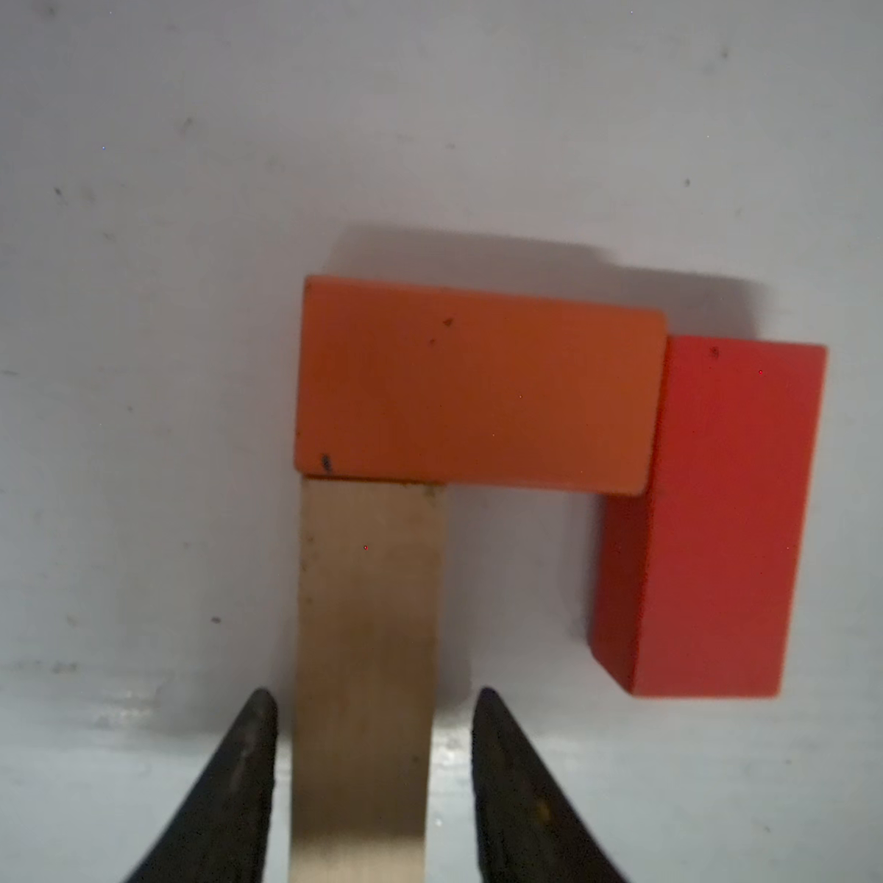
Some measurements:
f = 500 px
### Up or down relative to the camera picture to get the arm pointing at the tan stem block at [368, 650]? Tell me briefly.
Nudge it up.

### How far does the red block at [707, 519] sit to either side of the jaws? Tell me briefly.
Something like 58 millimeters to the right.

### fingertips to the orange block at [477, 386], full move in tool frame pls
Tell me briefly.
Go 17 millimeters to the right, 58 millimeters up and 12 millimeters forward.

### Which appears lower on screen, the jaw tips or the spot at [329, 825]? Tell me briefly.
The spot at [329, 825] is lower in the shot.

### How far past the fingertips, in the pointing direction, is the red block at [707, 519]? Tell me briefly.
7 millimeters along the approach axis.

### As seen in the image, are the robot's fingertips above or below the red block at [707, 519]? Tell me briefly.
The robot's fingertips appear below the red block at [707, 519] in the image.

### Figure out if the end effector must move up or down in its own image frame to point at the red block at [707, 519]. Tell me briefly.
It's up.

